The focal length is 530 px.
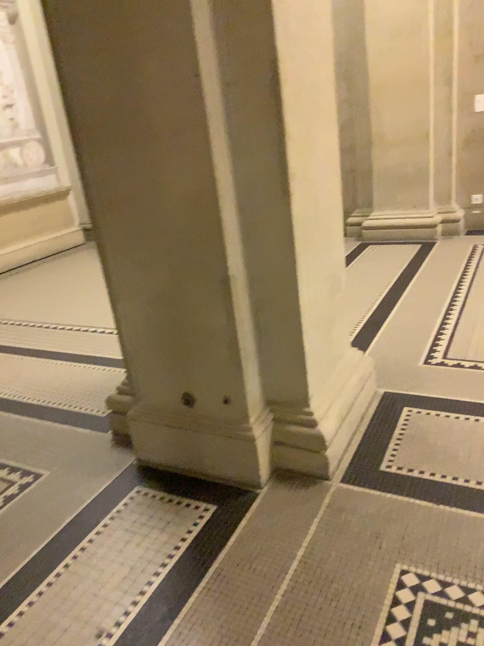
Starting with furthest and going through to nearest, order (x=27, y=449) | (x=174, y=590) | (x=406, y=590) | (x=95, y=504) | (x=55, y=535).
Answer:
(x=27, y=449) > (x=95, y=504) > (x=55, y=535) > (x=174, y=590) > (x=406, y=590)

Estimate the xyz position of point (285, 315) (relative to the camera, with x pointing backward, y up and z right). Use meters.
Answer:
(-1.98, 0.00, 0.16)

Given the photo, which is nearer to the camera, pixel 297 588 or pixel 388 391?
pixel 297 588

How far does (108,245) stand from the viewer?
1.98m

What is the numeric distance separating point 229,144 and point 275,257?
414 millimetres

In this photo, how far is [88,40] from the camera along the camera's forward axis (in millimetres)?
1696

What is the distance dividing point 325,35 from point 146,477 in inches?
74.9

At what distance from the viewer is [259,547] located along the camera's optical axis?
1.78m

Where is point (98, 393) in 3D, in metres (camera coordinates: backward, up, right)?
(-3.03, -0.44, -0.81)

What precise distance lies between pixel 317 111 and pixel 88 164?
0.88 metres

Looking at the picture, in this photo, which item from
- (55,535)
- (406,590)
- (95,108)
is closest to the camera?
(406,590)

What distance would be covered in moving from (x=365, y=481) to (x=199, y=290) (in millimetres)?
955

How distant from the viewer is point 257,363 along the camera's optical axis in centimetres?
206

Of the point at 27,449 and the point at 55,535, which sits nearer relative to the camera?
the point at 55,535

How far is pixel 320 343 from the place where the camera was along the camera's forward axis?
218 centimetres

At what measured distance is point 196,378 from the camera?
2.03 m

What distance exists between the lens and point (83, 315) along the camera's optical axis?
14.3 feet

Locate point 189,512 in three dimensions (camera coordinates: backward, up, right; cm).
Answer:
(-198, -73, -19)

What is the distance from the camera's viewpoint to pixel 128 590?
168 centimetres

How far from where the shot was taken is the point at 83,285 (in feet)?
16.4

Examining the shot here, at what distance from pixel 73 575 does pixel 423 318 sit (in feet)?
8.13

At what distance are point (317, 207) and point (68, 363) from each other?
2.06 meters

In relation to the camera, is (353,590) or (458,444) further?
(458,444)
